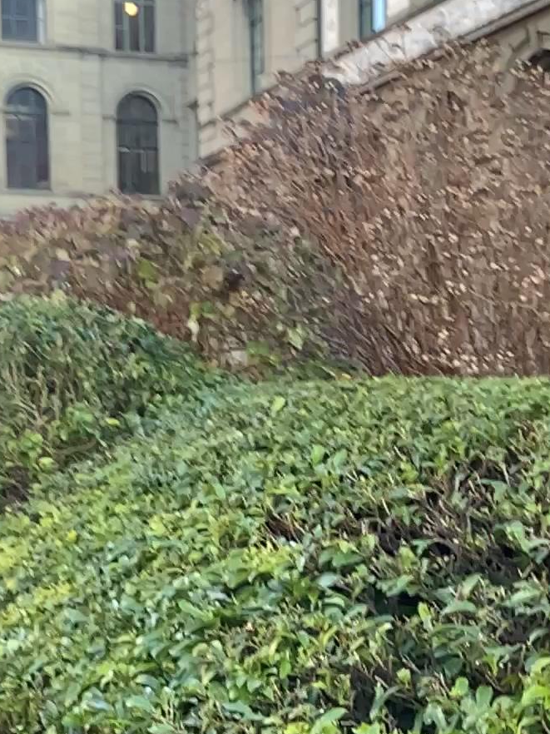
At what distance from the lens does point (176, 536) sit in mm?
3998

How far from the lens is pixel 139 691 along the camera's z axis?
3004 mm

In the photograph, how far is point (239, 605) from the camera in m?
3.23

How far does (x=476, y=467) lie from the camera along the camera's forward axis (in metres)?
3.51

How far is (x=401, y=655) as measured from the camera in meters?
2.64
